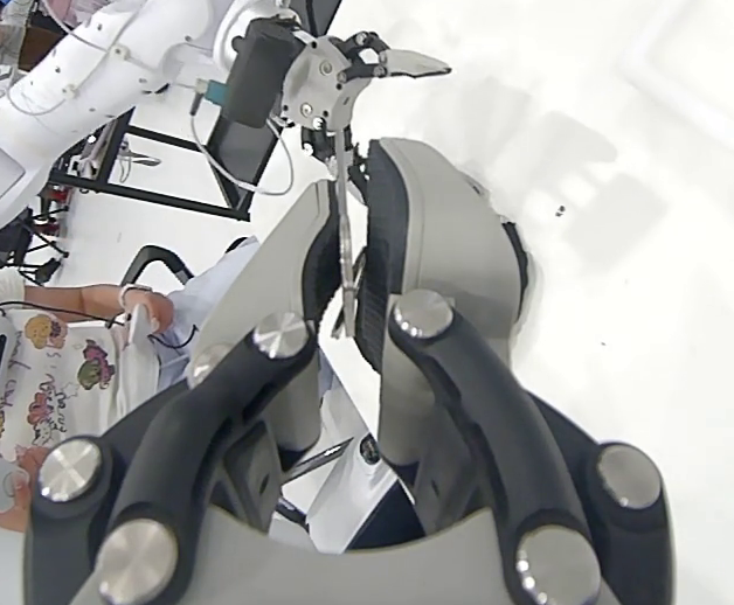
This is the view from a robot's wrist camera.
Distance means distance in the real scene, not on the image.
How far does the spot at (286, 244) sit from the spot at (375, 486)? approximately 89.1 centimeters
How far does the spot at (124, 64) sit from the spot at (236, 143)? approximately 96.8 centimeters
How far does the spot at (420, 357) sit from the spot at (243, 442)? approximately 2.7 centimeters
